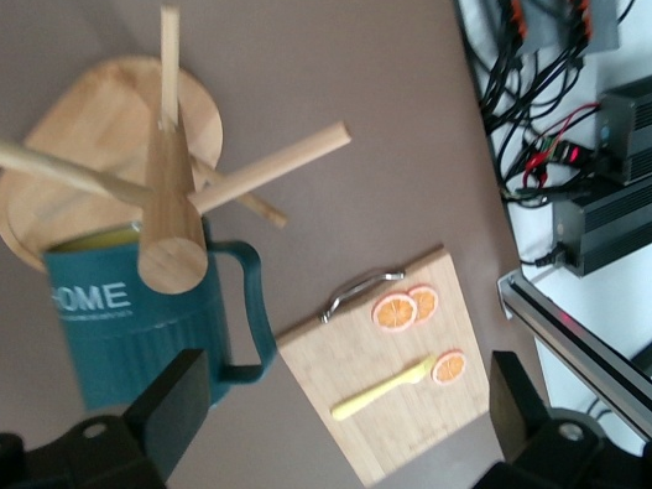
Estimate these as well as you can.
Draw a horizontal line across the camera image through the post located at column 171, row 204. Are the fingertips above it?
no
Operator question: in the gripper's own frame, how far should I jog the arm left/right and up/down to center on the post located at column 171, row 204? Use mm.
left by 73 millimetres, up by 57 millimetres
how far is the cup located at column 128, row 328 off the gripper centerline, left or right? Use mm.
left by 100 millimetres
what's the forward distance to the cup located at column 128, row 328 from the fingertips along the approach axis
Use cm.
around 4.5 centimetres
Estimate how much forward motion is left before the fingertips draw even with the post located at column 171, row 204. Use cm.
around 3.2 centimetres
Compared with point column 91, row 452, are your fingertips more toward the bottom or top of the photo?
top
